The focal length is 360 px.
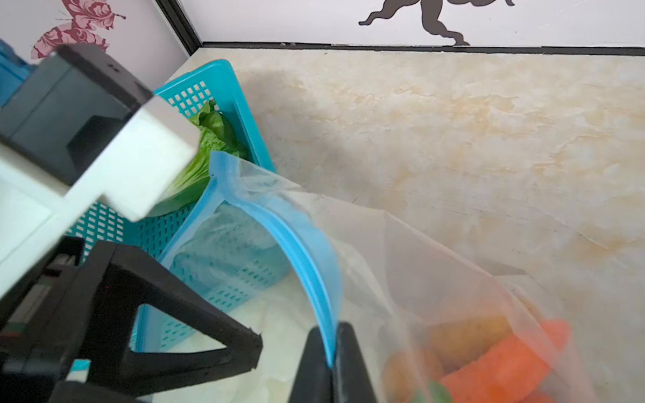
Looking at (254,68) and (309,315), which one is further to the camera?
(254,68)

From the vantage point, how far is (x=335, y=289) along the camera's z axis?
9.5 centimetres

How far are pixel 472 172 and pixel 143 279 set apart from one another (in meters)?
0.36

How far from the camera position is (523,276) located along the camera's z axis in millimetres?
341

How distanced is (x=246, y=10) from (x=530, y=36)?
21.18 inches

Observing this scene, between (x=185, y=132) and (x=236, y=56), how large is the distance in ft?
2.29

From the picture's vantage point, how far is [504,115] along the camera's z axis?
0.44 m

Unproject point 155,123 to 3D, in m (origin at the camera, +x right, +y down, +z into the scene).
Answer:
(-0.047, -0.021, 0.101)

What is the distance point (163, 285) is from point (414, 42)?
1.877 ft

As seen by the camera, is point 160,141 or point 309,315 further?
point 309,315

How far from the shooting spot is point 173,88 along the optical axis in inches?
20.88

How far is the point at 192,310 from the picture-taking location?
6.89 inches

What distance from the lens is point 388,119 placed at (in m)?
0.50

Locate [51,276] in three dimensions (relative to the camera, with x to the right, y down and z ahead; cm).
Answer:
(-10.4, 2.6, 14.8)

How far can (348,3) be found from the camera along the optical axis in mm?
601

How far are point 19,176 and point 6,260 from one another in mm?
23

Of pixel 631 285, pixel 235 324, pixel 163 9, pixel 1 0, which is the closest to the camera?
pixel 235 324

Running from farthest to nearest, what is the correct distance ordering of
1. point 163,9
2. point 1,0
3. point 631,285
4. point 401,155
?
point 163,9 > point 1,0 > point 401,155 > point 631,285

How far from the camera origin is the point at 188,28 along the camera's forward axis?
824mm

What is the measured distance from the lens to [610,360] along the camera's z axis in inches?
11.51

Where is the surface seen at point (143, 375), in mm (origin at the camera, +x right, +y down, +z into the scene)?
(-82, 73, 183)

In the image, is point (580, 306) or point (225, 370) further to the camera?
point (580, 306)

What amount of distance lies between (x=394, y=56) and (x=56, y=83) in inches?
21.86
